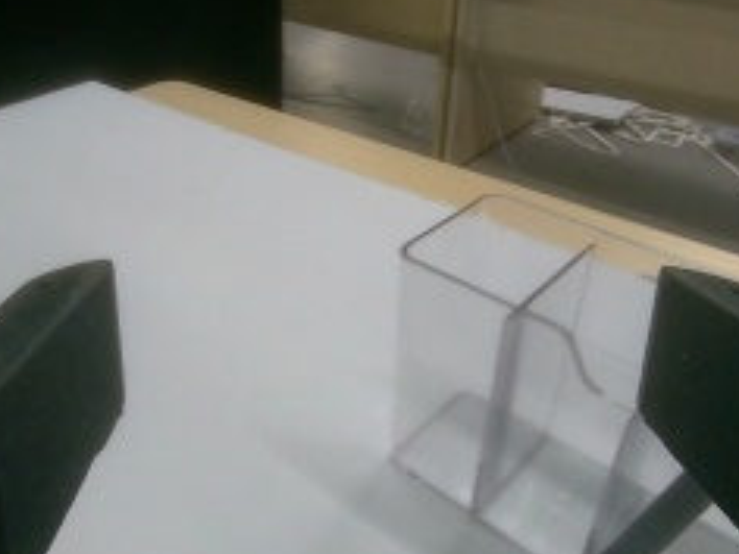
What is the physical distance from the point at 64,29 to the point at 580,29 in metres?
1.089

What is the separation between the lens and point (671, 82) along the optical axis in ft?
4.898

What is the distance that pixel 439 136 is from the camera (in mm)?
1870

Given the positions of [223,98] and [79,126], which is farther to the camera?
[223,98]

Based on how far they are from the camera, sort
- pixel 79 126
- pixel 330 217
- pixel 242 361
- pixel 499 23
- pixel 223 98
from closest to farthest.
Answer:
1. pixel 242 361
2. pixel 330 217
3. pixel 79 126
4. pixel 223 98
5. pixel 499 23

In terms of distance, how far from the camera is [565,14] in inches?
60.67

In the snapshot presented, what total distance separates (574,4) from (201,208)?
52.39 inches

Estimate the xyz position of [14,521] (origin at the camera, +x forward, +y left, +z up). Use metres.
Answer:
(0.066, 0.035, -0.024)

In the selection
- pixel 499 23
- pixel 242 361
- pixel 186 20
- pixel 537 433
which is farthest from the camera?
pixel 499 23

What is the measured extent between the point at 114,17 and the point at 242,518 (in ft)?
4.075

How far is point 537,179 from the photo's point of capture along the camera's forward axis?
1.915 m

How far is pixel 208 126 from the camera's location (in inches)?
22.21

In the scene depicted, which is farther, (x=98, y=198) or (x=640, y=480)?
(x=98, y=198)

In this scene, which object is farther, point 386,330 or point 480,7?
point 480,7

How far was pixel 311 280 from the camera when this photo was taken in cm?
38.7

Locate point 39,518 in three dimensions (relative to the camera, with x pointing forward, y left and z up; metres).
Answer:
(0.071, 0.035, -0.026)

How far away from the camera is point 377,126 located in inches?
84.78

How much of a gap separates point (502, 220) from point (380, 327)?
0.377ft

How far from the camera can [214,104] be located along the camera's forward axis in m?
0.658

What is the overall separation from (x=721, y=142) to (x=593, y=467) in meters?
2.233

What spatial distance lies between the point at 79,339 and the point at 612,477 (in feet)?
0.550

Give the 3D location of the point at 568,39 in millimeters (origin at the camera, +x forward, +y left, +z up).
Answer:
(1568, -451, 545)

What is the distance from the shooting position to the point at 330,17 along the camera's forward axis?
1.907 m
